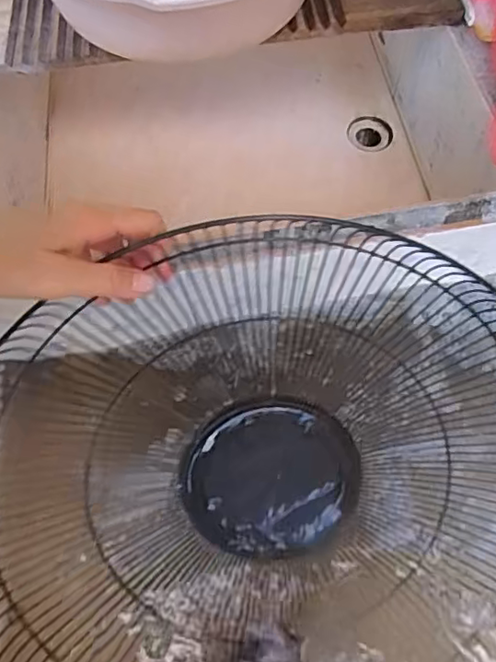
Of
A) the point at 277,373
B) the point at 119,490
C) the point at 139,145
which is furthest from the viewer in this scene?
the point at 139,145

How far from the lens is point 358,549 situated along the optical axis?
0.495 meters

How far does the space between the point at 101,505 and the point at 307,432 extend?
0.532ft

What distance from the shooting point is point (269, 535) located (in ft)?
1.596

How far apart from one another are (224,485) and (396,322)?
0.640 feet

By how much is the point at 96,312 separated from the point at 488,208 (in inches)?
14.57

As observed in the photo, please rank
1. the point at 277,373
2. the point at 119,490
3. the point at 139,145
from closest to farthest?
the point at 119,490
the point at 277,373
the point at 139,145

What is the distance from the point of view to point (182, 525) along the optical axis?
491mm

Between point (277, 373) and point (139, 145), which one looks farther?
point (139, 145)

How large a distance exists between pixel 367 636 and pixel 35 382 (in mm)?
354

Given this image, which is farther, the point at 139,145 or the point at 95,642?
the point at 139,145

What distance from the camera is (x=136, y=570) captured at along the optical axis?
49.6 cm

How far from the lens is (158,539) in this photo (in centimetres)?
49.3

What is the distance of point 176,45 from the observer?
0.472 meters

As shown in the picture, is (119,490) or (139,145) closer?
(119,490)

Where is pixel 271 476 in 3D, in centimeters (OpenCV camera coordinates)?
(2.0, 10.7, 47.6)

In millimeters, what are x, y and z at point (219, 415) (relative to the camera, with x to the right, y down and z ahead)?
(-19, 58, 457)

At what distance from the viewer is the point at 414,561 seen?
19.26 inches

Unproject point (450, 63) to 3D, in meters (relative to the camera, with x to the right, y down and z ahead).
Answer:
(0.211, -0.277, 0.540)

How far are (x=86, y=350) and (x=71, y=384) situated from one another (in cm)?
3.3

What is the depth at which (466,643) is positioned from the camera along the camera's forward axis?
1.566 ft

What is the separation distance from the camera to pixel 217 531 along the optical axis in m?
0.488

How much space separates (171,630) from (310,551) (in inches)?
4.78
